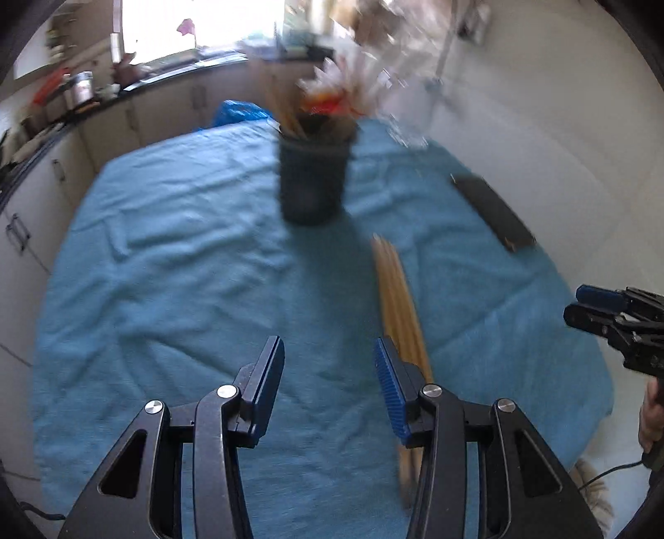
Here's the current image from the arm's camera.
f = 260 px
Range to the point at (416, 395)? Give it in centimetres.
7.4 centimetres

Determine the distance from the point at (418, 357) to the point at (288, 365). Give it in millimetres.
100 millimetres

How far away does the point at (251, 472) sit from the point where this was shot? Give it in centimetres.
12.4 centimetres

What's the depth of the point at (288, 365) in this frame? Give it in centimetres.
17.6 centimetres

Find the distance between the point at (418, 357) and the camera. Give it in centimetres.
18.4 centimetres

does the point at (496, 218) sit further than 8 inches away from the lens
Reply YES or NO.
YES

